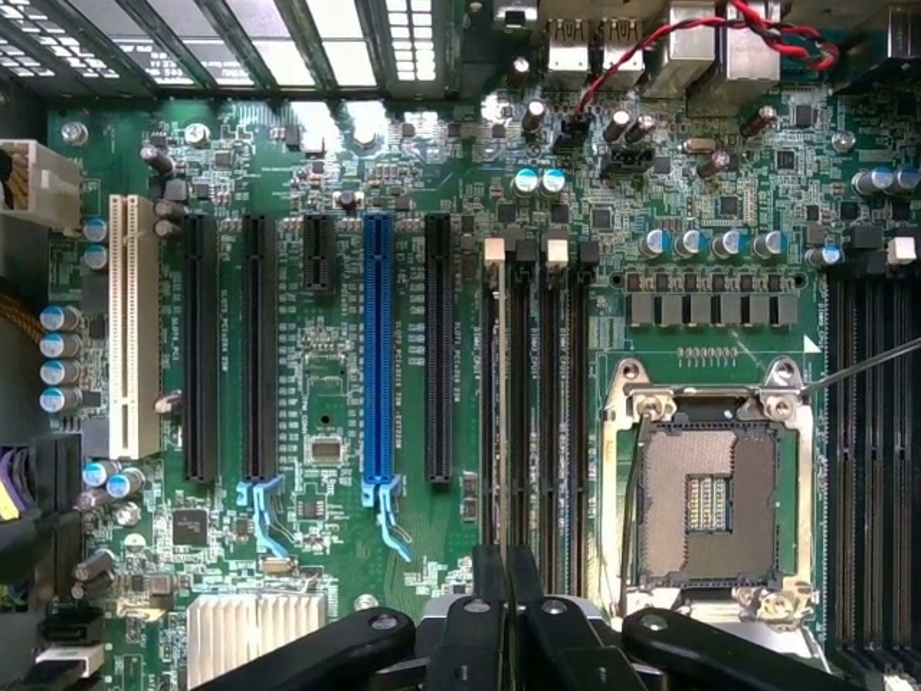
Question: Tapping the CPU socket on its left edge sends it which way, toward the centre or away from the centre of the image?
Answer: Away from the centre

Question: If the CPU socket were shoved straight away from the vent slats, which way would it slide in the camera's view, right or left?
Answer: Right

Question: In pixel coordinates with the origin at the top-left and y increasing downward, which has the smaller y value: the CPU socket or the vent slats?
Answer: The vent slats

